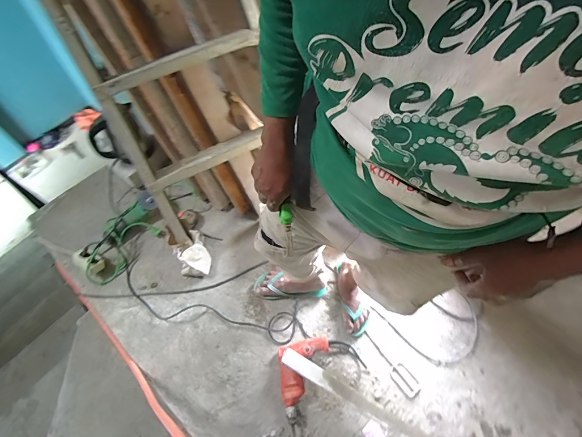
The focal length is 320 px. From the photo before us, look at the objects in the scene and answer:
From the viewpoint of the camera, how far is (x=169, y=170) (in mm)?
997

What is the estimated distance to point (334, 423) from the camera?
1053 millimetres

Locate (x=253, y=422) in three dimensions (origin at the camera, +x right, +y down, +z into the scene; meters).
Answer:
(-0.121, 0.633, 1.032)

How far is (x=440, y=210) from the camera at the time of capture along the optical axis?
0.943 ft

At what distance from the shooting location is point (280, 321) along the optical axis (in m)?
1.154

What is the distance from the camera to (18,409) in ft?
4.164

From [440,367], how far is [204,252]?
2.976ft

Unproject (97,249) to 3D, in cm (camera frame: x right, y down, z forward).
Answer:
(-70.6, 11.2, 115.1)

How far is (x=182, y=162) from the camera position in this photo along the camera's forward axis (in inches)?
39.65

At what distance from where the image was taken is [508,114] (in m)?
0.182

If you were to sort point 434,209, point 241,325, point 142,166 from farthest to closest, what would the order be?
point 241,325
point 142,166
point 434,209

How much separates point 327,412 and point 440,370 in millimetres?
411

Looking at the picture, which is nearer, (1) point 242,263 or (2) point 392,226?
(2) point 392,226

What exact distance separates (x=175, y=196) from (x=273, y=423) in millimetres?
916

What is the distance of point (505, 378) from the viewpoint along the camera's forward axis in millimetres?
1144

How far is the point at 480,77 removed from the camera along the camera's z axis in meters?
0.180

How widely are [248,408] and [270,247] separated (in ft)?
2.054

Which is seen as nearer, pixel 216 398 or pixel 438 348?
pixel 216 398

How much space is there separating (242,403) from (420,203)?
1007 millimetres

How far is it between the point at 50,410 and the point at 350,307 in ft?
4.144

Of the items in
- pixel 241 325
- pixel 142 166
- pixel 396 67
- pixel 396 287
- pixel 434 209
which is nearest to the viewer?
pixel 396 67

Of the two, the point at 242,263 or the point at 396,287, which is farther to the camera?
the point at 242,263

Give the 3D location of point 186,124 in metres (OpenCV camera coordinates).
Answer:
(-0.347, -0.311, 1.038)
